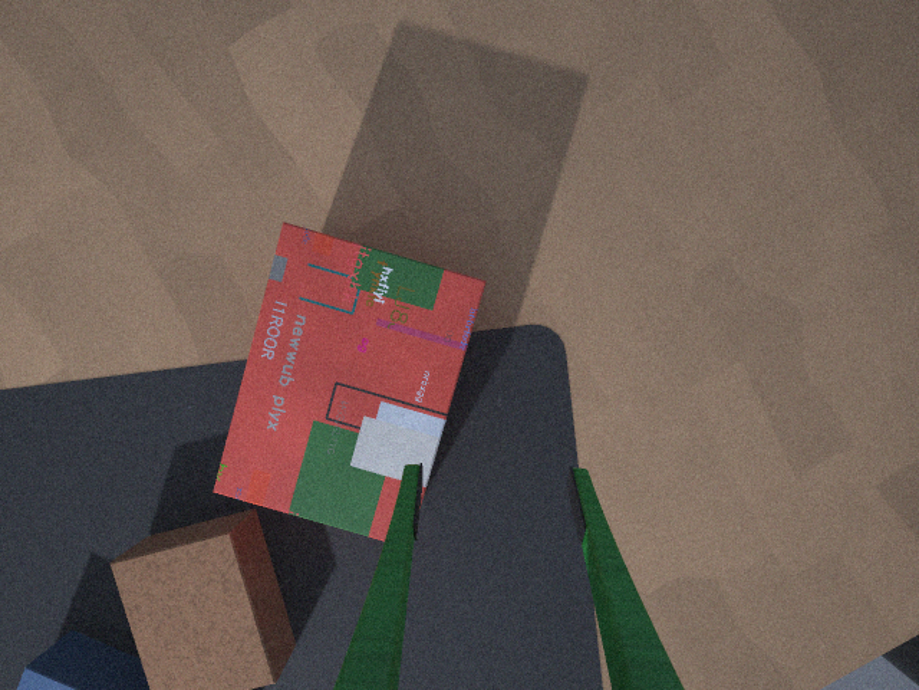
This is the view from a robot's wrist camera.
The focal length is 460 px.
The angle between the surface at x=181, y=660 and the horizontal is 0 deg.
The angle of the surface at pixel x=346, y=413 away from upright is 90 deg.
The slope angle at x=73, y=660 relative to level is 90 deg.
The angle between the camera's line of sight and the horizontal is 86 deg.
